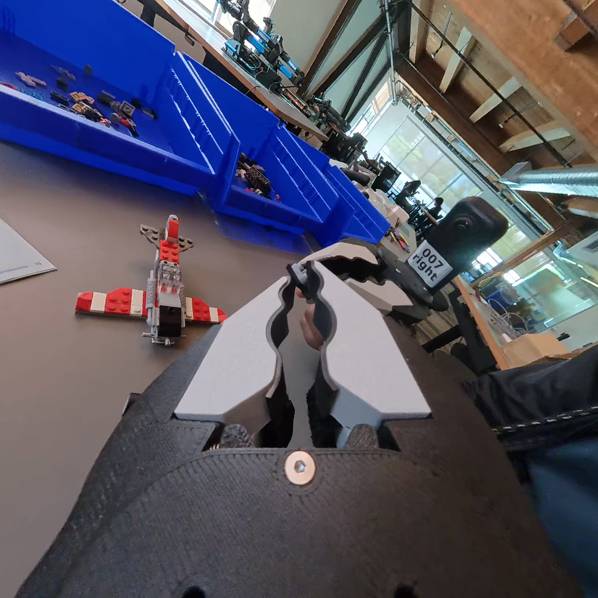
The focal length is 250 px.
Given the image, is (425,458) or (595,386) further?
(595,386)

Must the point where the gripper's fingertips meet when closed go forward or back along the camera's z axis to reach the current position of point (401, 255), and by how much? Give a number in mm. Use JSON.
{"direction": "forward", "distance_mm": 892}

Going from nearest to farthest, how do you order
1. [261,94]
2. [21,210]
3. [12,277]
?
[12,277], [21,210], [261,94]

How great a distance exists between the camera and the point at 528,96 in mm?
4116

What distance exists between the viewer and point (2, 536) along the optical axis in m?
0.108

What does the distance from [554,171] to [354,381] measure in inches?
245.00

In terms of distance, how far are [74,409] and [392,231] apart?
1.293 meters

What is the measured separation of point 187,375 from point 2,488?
0.129 meters

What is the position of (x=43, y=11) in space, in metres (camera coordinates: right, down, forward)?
(-0.338, -0.380, 0.331)

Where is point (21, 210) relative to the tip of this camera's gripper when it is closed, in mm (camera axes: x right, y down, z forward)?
(-221, -55, 47)

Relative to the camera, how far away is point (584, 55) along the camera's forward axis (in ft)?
10.115

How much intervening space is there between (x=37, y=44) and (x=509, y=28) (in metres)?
5.223

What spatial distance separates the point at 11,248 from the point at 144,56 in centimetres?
42.8

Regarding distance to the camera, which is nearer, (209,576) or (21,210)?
(209,576)

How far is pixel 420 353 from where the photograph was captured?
8.2 centimetres

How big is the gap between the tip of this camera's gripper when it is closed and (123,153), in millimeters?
254

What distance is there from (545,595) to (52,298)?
0.833 feet

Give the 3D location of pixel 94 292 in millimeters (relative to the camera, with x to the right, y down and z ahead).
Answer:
(-152, -5, 187)

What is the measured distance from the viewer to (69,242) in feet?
0.678

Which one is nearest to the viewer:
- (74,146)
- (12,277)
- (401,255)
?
(12,277)

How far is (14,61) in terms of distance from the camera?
0.301 meters

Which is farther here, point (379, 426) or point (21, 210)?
point (21, 210)

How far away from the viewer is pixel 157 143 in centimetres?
38.6

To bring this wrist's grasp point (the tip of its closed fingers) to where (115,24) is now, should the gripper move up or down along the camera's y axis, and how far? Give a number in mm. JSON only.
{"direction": "up", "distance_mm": 387}

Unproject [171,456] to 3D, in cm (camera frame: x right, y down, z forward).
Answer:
(-2.8, 3.5, 5.6)

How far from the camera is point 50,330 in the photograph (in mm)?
163

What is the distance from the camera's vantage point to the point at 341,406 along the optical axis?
0.227 ft
